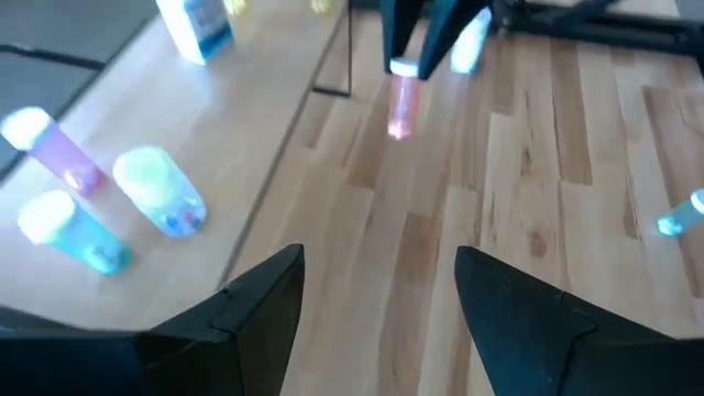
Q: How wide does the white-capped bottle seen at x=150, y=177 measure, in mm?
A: Looks like 32 mm.
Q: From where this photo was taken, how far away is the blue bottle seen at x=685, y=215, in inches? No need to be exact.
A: That's 15 in.
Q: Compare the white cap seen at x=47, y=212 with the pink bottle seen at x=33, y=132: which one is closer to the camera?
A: The white cap, by the look of it.
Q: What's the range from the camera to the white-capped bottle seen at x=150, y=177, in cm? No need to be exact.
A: The depth is 20 cm.
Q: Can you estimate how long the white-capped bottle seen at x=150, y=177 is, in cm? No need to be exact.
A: About 7 cm.
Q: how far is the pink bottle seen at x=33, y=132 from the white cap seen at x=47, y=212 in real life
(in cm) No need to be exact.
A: Around 7 cm, point to point.
